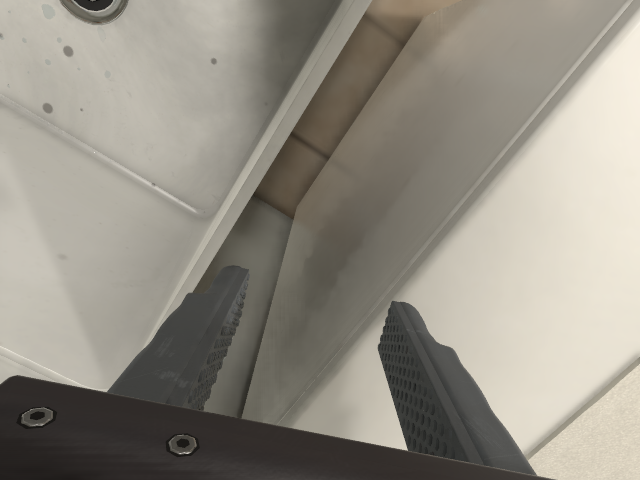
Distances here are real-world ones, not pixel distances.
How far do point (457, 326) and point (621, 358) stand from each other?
12.3cm

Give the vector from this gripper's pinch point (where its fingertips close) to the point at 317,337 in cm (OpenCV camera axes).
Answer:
(0.0, 6.1, 21.8)

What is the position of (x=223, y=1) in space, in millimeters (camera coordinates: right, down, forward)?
(-111, -274, 494)

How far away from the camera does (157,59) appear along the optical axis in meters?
0.521

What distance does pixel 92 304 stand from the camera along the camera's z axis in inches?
15.29

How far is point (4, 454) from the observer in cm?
5.4

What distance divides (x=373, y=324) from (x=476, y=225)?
10.0cm

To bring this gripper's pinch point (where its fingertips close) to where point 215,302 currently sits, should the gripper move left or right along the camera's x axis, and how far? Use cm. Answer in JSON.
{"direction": "left", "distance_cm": 3.1}

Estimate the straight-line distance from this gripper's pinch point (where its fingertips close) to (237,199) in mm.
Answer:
107

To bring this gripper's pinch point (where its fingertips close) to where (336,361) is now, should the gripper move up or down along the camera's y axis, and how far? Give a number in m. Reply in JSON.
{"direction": "down", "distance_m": 0.063}

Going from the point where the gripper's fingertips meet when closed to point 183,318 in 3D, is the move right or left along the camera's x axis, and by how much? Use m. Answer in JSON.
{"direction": "left", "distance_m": 0.037}

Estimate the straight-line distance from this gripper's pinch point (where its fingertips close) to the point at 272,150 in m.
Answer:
0.108

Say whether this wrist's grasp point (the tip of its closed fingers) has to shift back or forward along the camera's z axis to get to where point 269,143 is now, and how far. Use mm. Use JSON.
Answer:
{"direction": "forward", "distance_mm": 64}

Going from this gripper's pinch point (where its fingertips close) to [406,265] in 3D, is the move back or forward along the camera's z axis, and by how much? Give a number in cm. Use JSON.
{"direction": "forward", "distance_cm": 12.9}

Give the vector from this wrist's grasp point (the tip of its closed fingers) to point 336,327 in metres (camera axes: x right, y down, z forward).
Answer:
(0.016, 0.046, 0.188)

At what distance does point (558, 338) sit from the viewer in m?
0.305

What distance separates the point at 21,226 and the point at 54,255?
44 mm

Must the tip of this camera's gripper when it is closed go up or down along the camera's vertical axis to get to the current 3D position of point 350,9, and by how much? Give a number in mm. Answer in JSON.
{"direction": "up", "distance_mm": 148}

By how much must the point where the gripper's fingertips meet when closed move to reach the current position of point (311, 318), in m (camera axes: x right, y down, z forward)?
(-0.007, 0.053, 0.270)

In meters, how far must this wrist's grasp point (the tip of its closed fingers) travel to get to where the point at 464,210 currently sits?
0.143
